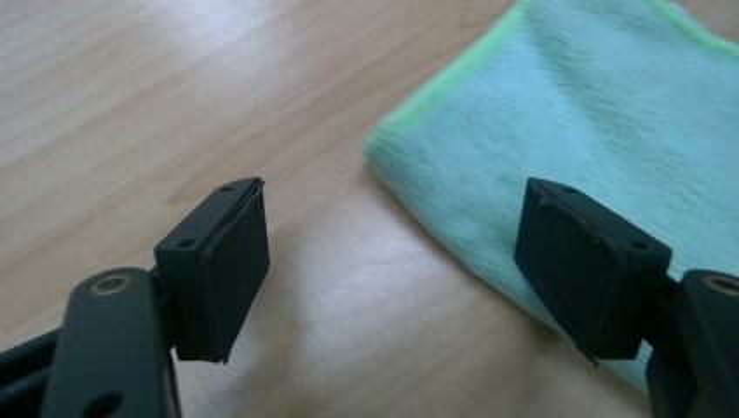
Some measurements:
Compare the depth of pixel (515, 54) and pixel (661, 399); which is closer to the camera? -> The closer one is pixel (661, 399).
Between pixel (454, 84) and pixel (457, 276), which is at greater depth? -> Pixel (454, 84) is more distant.
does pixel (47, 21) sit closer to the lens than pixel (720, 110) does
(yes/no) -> no
